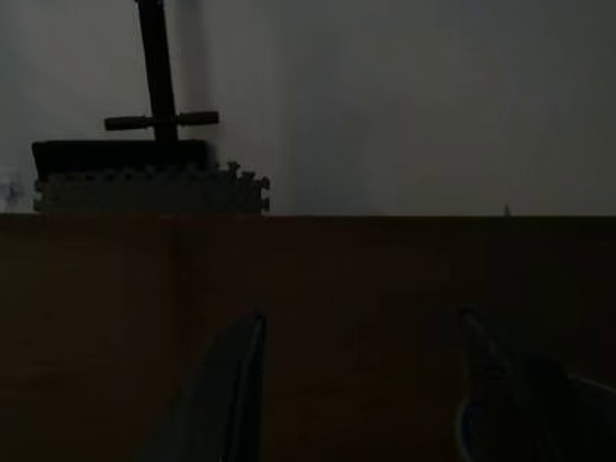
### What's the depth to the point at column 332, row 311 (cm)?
Its depth is about 40.5 cm.

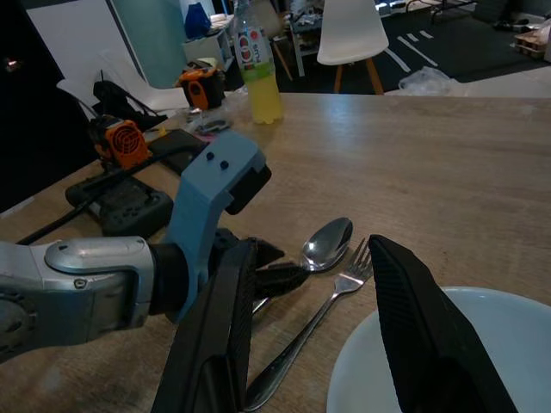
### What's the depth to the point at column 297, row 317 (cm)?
Its depth is about 26.4 cm.

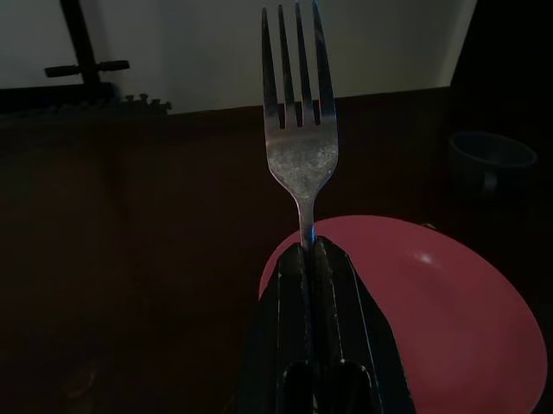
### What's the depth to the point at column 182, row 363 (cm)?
Its depth is about 23.1 cm.

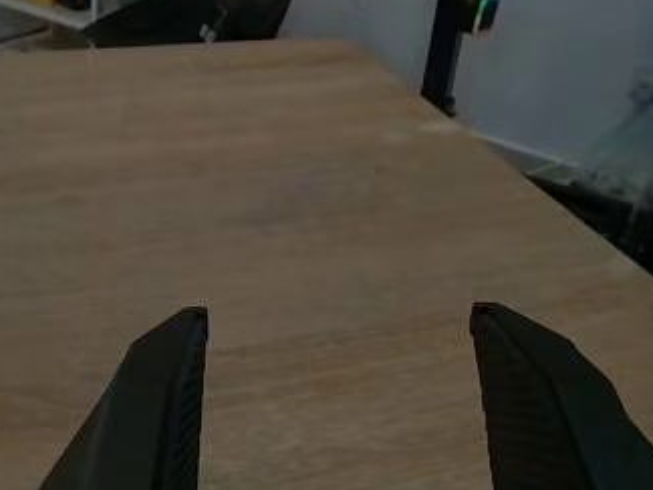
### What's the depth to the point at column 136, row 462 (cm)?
Its depth is about 7.4 cm.

